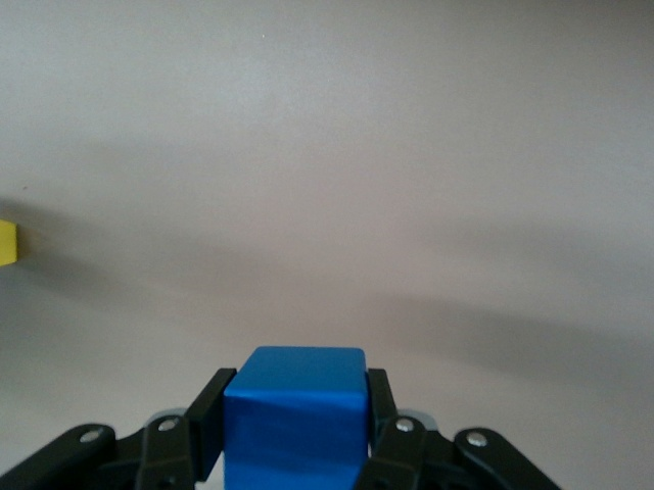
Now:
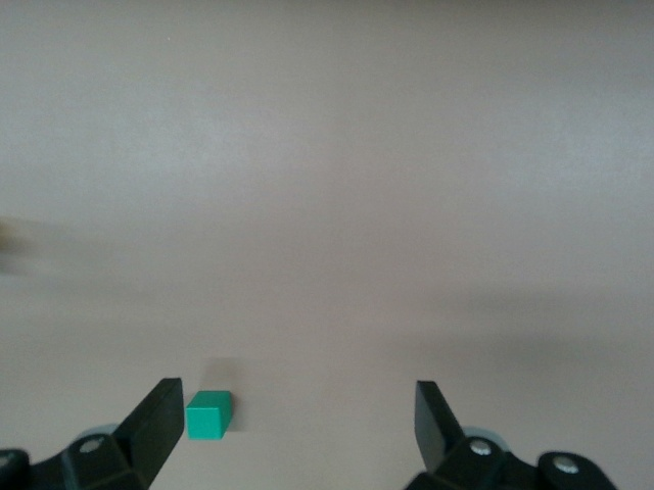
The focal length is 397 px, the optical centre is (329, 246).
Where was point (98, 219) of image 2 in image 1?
[141, 259]
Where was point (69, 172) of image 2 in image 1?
[113, 193]
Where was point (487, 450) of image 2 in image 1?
on the gripper
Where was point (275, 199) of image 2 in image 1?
[373, 288]
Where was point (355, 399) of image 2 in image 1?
out of view
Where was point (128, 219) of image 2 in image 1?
[176, 268]
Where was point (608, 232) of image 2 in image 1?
out of view
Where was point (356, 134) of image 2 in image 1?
[515, 224]
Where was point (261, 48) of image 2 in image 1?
[398, 67]
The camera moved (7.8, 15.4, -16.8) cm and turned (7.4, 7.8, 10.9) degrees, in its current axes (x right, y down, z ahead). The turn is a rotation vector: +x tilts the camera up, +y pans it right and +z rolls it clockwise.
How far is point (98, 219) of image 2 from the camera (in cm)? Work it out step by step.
Match in image 1: (141, 259)
Lens distortion: small
Corrected for the turn = (141, 259) rotated by (-7.4, -7.8, -10.9) degrees = (77, 358)
Parallax in y = 358 - 219 = 139 px
Pixels from centre = 358 - 246 = 112 px
Depth = (focal length * move down - pixels from centre * move ahead) / parallax = (397 * 15.4 - 112 * (-16.8)) / 139 = (6113.8 - (-1881.6)) / 139 = 7995.4 / 139 = 57.5 cm
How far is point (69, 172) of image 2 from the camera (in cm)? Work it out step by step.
Match in image 1: (113, 193)
Lens distortion: small
Corrected for the turn = (113, 193) rotated by (-7.4, -7.8, -10.9) degrees = (36, 293)
Parallax in y = 293 - 172 = 121 px
Pixels from centre = 293 - 246 = 47 px
Depth = (focal length * move down - pixels from centre * move ahead) / parallax = (397 * 15.4 - 47 * (-16.8)) / 121 = (6113.8 - (-789.6)) / 121 = 6903.4 / 121 = 57.1 cm
